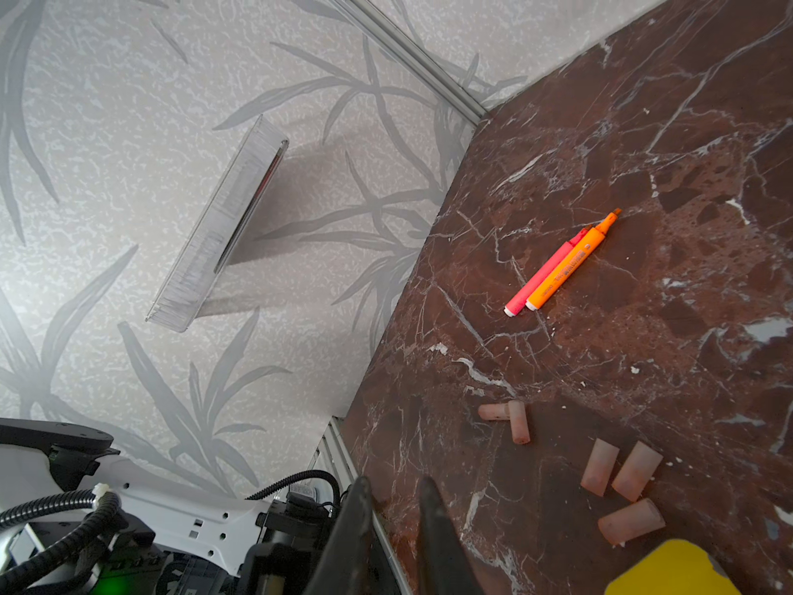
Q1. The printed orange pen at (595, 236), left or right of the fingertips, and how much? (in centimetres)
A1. right: 21.1 cm

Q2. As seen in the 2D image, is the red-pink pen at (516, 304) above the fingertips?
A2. yes

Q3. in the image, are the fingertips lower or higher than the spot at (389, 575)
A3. higher

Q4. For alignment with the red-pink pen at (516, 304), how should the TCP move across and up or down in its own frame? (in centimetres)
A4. right: 15.2 cm, down: 9.3 cm

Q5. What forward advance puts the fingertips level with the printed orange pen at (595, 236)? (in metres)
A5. 0.264 m

